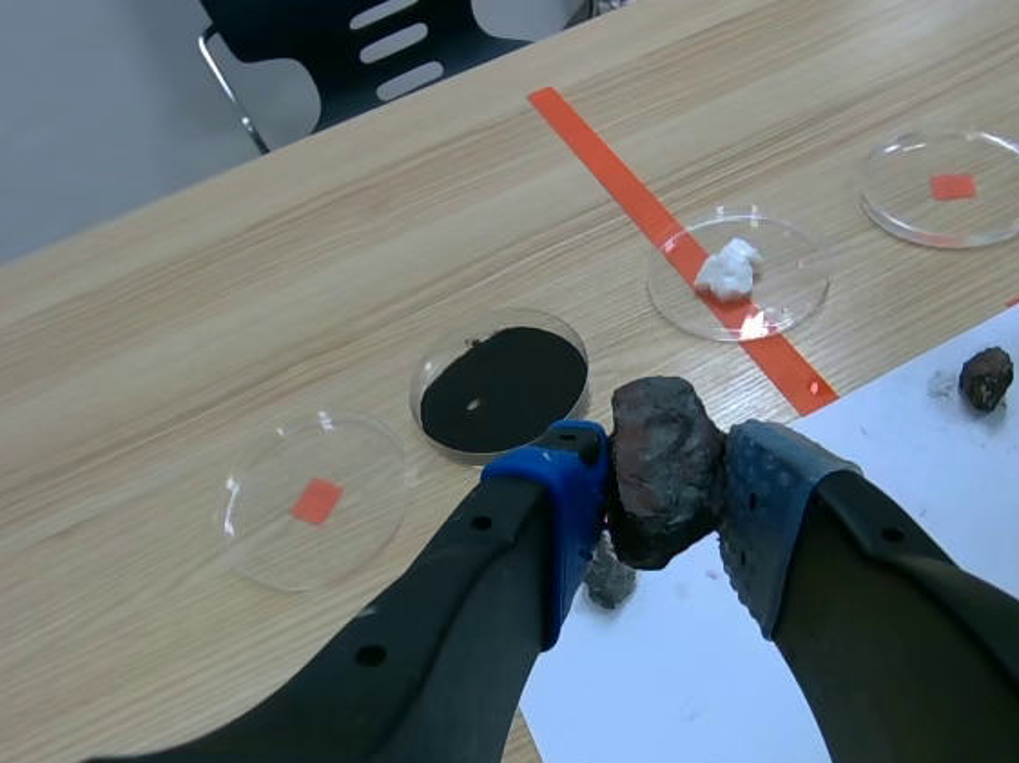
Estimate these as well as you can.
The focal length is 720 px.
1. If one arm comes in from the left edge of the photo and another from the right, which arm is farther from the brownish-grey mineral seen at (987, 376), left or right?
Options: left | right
left
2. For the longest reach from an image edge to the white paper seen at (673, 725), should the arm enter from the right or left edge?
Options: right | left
left
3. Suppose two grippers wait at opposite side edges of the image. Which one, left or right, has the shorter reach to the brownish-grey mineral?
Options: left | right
right
